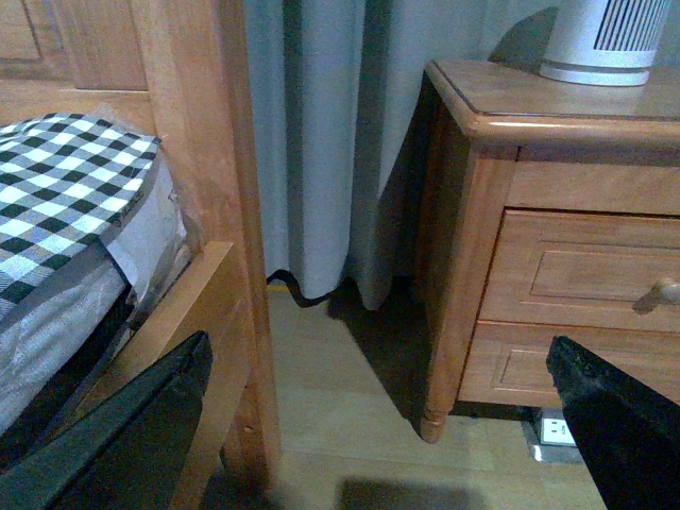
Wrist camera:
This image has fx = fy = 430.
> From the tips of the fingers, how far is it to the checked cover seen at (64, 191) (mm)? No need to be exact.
225
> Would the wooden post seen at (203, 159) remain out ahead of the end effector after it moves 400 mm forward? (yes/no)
no
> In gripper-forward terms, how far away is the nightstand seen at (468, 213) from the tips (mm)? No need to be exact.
309
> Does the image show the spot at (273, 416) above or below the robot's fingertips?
below
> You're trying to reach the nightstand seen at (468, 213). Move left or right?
right
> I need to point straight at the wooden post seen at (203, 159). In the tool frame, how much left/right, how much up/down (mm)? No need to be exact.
left: 113; down: 25
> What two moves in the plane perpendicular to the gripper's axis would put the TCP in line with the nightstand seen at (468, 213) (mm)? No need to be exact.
right: 118; down: 99
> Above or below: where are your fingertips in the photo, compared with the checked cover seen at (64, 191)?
below
